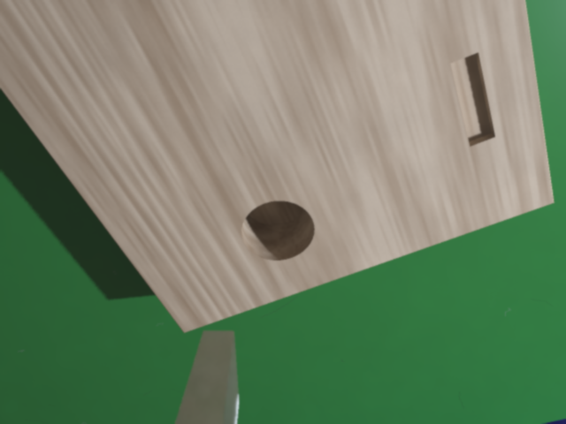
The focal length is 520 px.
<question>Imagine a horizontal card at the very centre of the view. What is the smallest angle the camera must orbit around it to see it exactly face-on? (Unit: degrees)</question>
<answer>33</answer>
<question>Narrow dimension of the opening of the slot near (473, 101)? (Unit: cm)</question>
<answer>1.2</answer>
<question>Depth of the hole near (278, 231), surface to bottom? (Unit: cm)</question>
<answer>3.2</answer>
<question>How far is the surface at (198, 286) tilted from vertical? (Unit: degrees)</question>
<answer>90</answer>
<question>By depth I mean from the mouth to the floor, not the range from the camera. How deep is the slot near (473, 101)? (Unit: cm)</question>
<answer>0.4</answer>
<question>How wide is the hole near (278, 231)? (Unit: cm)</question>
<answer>3.6</answer>
